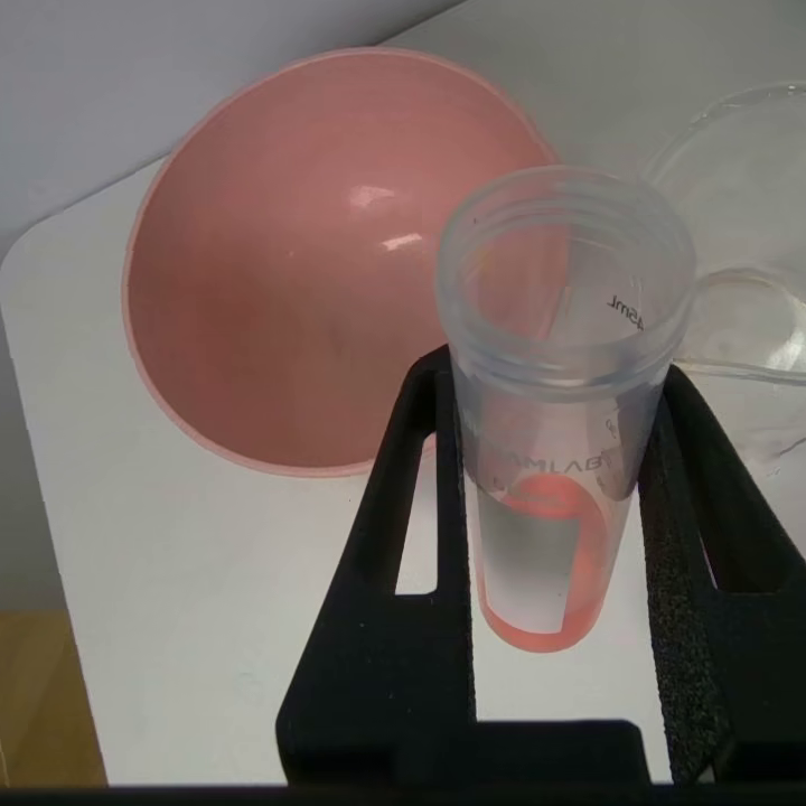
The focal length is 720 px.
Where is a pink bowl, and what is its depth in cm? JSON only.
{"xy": [311, 186], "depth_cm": 28.7}
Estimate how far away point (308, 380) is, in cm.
28.9
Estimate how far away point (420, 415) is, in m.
0.115
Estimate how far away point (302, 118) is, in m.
0.268
